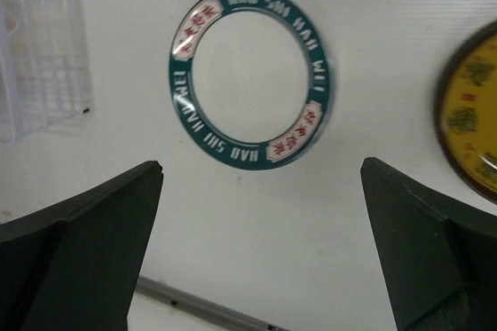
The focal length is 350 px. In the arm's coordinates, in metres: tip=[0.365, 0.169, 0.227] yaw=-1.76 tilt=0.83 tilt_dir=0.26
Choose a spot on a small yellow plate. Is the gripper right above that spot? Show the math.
Small yellow plate: pixel (495, 98)
Spot straight below the gripper: (360, 111)
Gap right in the image ≈ 0.106 m
Gap up in the image ≈ 0.016 m
Image right, in the arm's axes = (cos(yaw), sin(yaw)) = (cos(-1.76), sin(-1.76)) = (-0.188, -0.982)
Image up, in the arm's axes = (-sin(yaw), cos(yaw)) = (0.982, -0.188)
Move = gap right * image right + gap up * image up = 0.106 * (-0.188, -0.982) + 0.016 * (0.982, -0.188) = (-0.004, -0.107) m
Target = tip + move = (0.365, 0.169) + (-0.004, -0.107) = (0.361, 0.062) m
Length of the move = sqrt((-0.004)^2 + (-0.107)^2) = 0.107 m
Lined up (within 0.02 m)? 0.107 >= 0.02, so no
